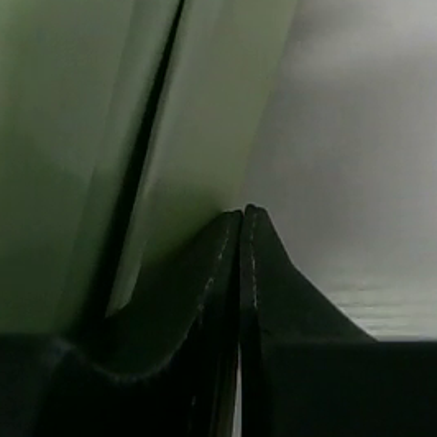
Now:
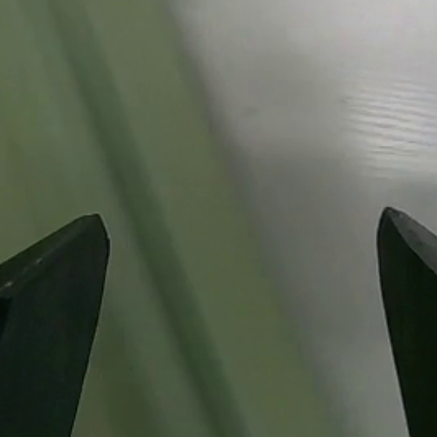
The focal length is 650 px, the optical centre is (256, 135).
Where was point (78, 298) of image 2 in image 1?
on the gripper
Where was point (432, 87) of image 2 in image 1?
out of view
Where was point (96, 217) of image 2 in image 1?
on the gripper
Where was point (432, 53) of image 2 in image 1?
out of view
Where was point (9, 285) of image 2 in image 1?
on the gripper
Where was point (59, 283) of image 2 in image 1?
on the gripper
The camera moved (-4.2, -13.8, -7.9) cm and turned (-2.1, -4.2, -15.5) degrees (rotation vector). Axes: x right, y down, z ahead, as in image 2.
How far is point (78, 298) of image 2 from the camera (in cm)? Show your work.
Match in image 1: it moves with the camera, so can't triangulate
Depth ≈ 12.2 cm
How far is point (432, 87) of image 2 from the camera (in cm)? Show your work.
Match in image 1: out of view, so can't triangulate
Depth ≈ 28.1 cm
